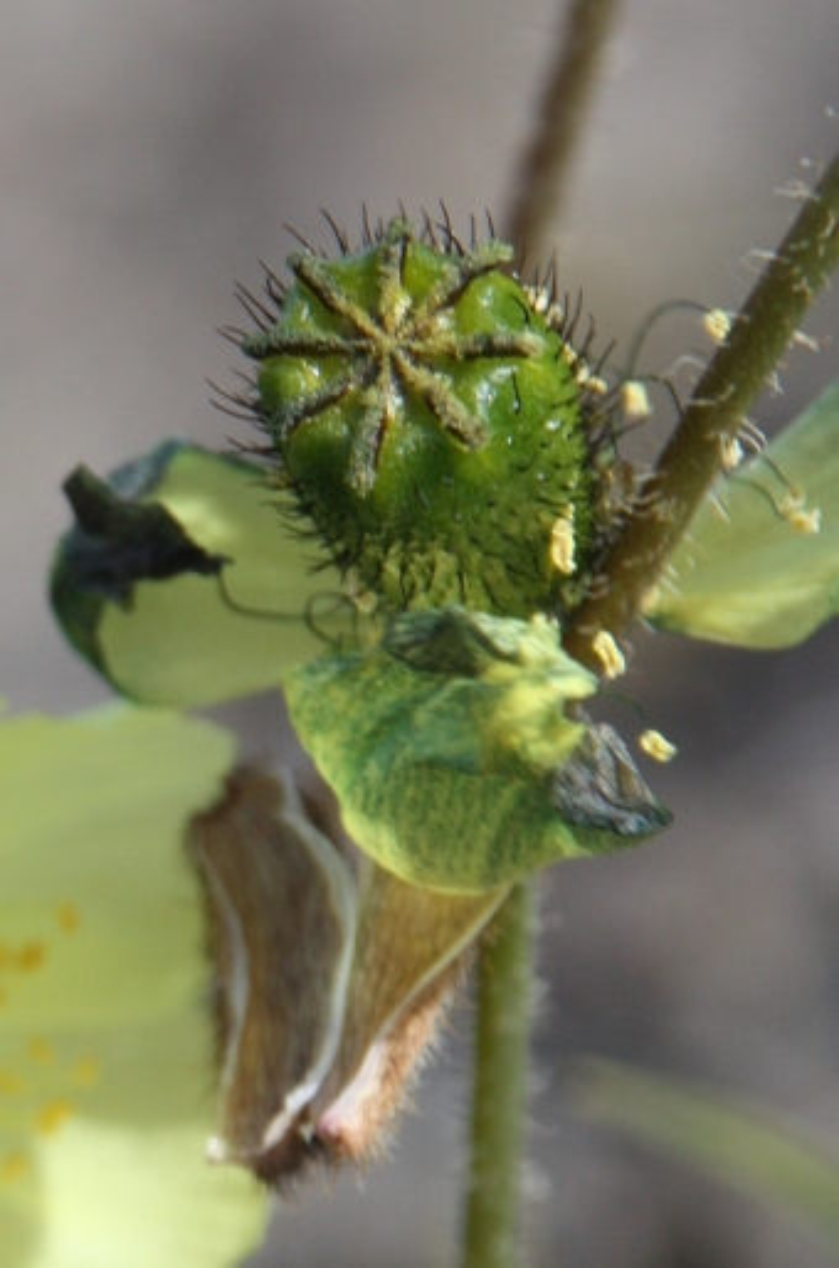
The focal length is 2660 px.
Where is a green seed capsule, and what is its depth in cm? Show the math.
Position in the image: (433, 428)
Endpoints: (314, 255), (561, 610)
Size in pixels = √((561 - 314)² + (610 - 255)²) = 432 px
Physical size ≈ 1.2 cm
Distance from the camera = focal length · physical size / size in pixels = 2660 · 1.2 / 432 = 7.4 cm
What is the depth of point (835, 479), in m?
0.088
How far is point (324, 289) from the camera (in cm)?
7.7
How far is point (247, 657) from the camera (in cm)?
9.6
